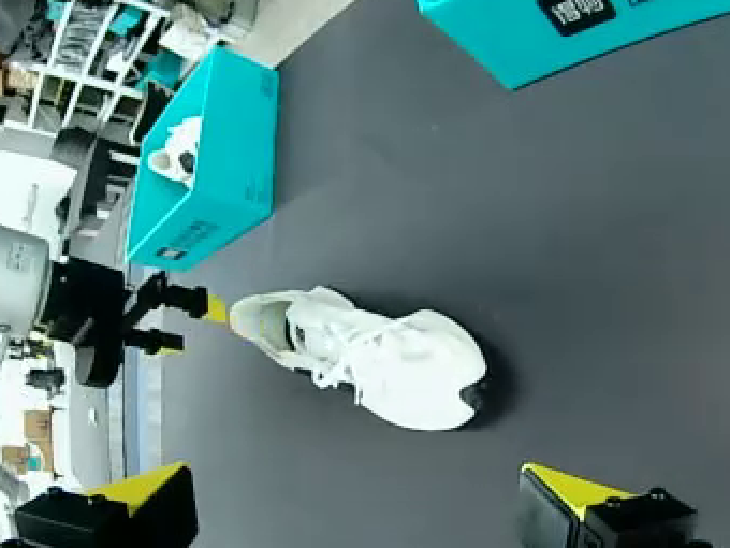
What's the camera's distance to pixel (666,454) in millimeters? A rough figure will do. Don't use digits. Two hundred fifty-six millimetres.
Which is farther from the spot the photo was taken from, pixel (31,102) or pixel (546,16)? Pixel (31,102).
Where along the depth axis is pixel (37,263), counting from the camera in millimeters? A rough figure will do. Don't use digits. Three hundred thirteen millimetres.
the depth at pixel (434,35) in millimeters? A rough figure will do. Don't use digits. Five hundred one millimetres.
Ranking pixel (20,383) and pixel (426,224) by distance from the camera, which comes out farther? Pixel (20,383).
